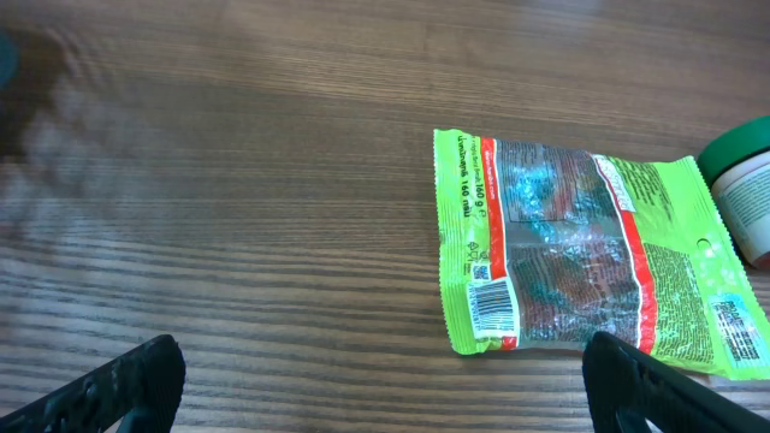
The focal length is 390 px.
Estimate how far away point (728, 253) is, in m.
0.227
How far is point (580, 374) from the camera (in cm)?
20.6
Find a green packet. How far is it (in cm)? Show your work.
Pixel: (586, 247)
Endpoints: (440, 240), (742, 268)
Size in pixels = √((742 − 440)² + (268 − 240)²) = 303 px
Real size ≈ 17.7 cm
Distance from the camera = focal length × real size ÷ size in pixels = 390 × 17.7 ÷ 303 = 22.8 cm
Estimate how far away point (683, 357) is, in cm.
19.8
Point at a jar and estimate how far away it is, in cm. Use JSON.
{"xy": [734, 160], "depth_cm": 25.0}
